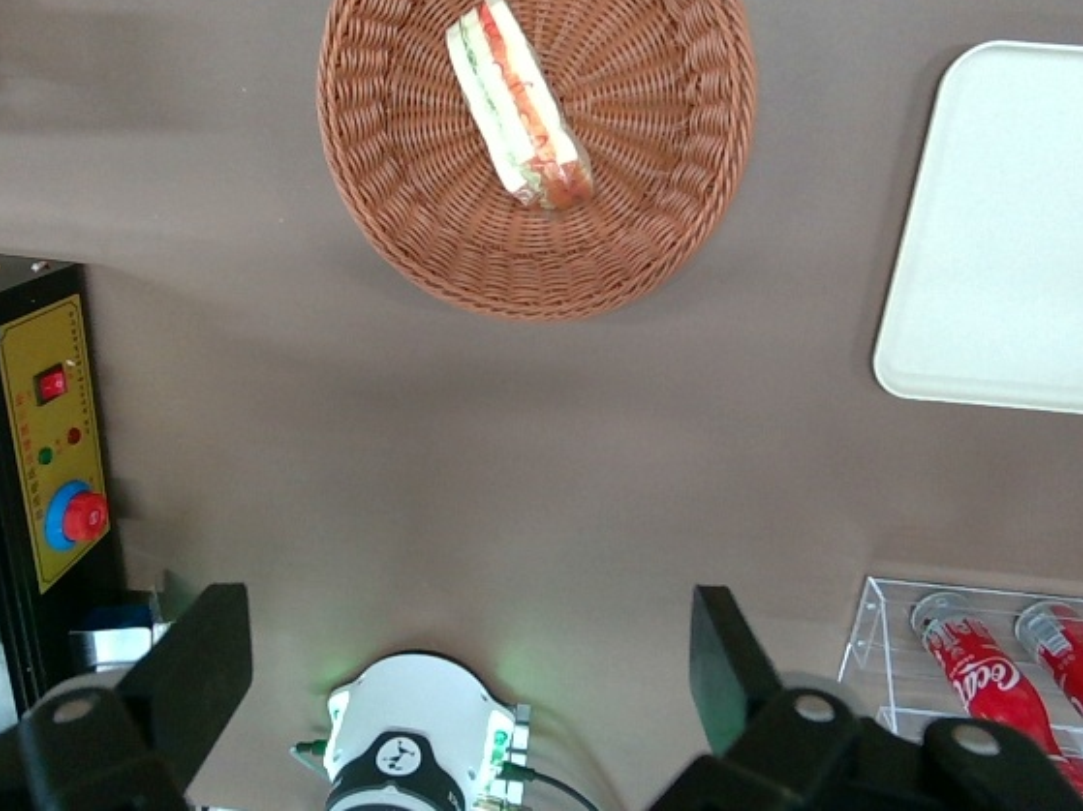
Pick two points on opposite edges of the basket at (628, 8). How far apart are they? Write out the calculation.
Real size ≈ 29.1 cm
Edge pixels: (318, 100), (754, 100)
Size in pixels = 754 − 318 = 436 px
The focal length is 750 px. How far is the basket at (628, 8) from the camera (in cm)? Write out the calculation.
Distance from the camera = focal length × real size / size in pixels = 750 × 29.1 / 436 = 50.1 cm
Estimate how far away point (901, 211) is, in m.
0.557
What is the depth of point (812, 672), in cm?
71.1
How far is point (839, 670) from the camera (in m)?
0.708
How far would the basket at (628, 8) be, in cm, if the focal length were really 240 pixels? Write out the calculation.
Distance from the camera = focal length × real size / size in pixels = 240 × 29.1 / 436 = 16.0 cm
